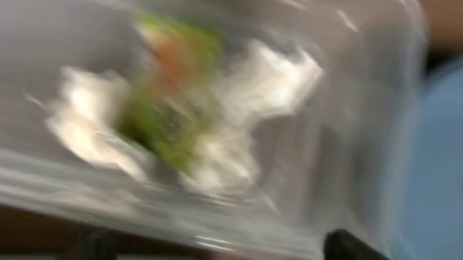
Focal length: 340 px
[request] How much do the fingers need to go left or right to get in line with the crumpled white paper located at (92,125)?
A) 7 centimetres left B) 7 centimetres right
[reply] A) 7 centimetres left
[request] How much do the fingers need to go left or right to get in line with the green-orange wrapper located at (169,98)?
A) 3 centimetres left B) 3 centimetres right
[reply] A) 3 centimetres left
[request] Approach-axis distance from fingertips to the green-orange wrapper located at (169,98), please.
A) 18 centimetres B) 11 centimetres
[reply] B) 11 centimetres
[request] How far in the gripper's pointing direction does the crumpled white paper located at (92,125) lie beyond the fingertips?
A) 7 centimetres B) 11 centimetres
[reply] B) 11 centimetres
